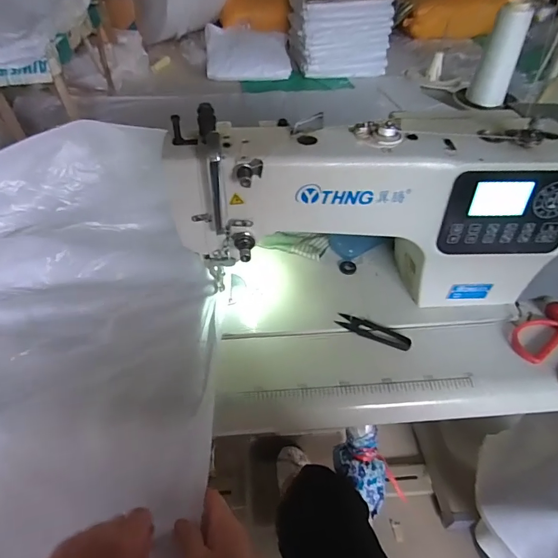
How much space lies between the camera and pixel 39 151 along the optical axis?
1.728ft

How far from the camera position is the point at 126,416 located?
0.473m

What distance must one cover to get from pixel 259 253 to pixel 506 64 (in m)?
0.578

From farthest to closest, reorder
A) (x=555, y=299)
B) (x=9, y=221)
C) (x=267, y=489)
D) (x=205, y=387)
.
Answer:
(x=267, y=489), (x=555, y=299), (x=9, y=221), (x=205, y=387)

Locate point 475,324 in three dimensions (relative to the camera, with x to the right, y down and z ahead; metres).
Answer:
(0.269, 0.062, 0.581)

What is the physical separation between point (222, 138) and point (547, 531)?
0.807 metres

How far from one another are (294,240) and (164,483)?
1.266ft

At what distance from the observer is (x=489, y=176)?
1.445 ft

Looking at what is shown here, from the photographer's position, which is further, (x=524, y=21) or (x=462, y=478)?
(x=462, y=478)

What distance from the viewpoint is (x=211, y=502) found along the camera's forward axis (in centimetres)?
41.8

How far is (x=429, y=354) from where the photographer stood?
1.765ft

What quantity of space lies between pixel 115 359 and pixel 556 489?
71.2 centimetres

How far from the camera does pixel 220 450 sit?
1123mm

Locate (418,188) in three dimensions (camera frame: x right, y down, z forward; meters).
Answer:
(0.150, -0.097, 0.452)

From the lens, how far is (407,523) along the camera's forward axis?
107.9cm

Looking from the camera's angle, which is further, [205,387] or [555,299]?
[555,299]

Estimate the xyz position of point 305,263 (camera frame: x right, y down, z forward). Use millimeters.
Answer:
(40, -24, 637)

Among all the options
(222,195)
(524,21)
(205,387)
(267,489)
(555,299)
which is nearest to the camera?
(222,195)

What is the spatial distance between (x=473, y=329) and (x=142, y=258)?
477 millimetres

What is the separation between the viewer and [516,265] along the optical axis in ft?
1.769

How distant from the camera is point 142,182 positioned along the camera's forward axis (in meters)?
0.587

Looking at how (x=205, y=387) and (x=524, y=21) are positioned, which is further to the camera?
(x=524, y=21)

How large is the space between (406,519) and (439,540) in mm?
84
